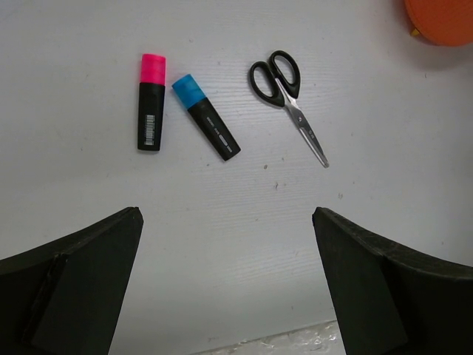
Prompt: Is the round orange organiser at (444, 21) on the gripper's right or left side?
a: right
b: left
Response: a

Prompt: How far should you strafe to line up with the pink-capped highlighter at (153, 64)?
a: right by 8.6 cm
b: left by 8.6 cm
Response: b

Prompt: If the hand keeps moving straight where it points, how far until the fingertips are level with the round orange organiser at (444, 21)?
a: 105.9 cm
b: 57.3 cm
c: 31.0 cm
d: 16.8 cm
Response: c

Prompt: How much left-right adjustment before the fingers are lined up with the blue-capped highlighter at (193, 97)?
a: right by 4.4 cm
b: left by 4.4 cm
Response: b

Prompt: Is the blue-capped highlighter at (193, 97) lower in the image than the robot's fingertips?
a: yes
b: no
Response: b

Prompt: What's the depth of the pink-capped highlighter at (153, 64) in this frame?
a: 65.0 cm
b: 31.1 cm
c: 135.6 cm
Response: b

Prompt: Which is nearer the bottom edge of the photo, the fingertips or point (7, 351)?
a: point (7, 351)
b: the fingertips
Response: a

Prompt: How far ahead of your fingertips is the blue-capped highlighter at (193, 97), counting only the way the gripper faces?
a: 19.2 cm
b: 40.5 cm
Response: a

